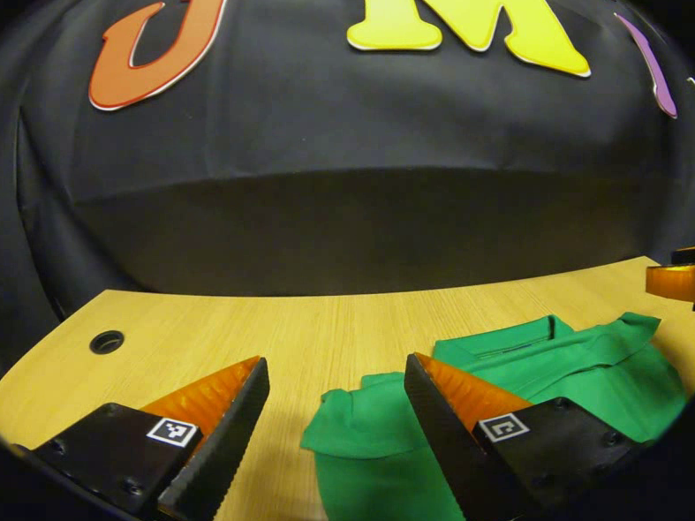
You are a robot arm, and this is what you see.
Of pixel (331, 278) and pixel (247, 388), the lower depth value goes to pixel (247, 388).
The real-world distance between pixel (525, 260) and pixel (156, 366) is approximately 45.0cm.
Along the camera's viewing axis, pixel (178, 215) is 29.9cm out.
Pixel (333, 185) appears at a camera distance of 28.3cm.
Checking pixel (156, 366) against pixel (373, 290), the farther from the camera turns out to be pixel (373, 290).
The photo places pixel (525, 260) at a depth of 32.2cm.
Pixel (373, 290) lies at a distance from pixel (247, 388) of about 24.5cm.
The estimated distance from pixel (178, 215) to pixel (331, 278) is 20.9cm.
